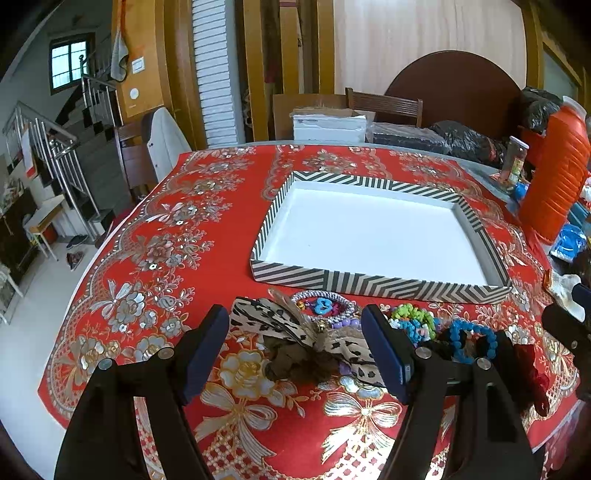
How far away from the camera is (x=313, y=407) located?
157mm

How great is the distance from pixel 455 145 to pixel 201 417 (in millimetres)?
1096

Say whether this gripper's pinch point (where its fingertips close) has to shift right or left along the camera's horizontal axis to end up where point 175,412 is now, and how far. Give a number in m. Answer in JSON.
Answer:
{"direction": "left", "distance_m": 0.034}

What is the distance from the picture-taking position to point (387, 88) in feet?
3.10

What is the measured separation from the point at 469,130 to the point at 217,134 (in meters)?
1.29

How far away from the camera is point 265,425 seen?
0.476 feet

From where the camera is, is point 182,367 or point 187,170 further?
point 187,170

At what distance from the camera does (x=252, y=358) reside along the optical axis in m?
0.19

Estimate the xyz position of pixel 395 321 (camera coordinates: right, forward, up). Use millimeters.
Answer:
(96, 198, -71)

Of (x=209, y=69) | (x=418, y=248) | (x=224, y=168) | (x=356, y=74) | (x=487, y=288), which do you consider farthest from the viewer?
(x=356, y=74)

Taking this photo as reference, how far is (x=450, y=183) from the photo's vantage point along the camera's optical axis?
1.510ft

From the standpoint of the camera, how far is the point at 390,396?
0.16 metres

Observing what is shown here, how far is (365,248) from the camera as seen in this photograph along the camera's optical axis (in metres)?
0.29

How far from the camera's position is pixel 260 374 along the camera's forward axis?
0.18 meters

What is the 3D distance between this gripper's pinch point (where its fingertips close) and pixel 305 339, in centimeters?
5.1

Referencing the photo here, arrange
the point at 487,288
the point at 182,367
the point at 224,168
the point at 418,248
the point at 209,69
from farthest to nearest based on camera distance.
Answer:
the point at 209,69 > the point at 224,168 > the point at 418,248 > the point at 487,288 > the point at 182,367

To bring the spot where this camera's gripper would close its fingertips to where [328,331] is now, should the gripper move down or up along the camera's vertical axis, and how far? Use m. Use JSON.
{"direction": "down", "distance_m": 0.034}

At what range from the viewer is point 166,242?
0.32m

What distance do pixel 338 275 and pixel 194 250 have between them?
20.6 cm

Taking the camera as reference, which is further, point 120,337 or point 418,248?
point 418,248

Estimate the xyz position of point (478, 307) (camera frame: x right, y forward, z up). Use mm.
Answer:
(231, 212, -76)

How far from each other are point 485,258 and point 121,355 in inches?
19.99

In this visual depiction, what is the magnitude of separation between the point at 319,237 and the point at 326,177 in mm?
137

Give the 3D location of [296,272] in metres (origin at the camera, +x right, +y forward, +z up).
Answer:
(0.000, 0.231, -0.025)

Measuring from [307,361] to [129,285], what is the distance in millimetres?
263

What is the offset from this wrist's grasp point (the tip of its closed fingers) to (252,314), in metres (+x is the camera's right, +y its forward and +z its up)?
(-0.030, 0.022, -0.012)

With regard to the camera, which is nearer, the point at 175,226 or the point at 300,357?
the point at 300,357
